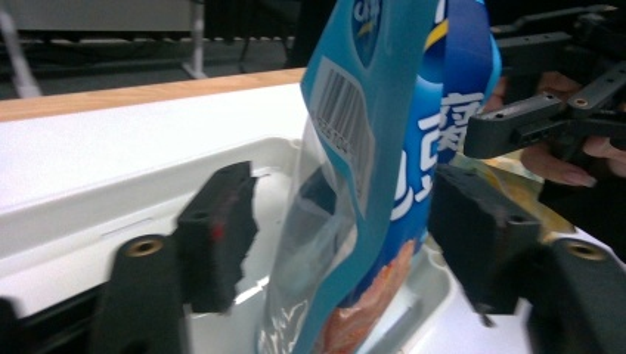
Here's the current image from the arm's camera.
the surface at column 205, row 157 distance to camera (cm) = 26.7
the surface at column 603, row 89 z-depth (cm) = 14.7
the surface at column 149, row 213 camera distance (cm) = 25.1
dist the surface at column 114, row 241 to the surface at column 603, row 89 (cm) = 30.1
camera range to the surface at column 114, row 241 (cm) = 22.8
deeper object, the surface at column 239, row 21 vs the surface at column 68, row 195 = surface at column 239, row 21
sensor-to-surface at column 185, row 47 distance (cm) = 207.1
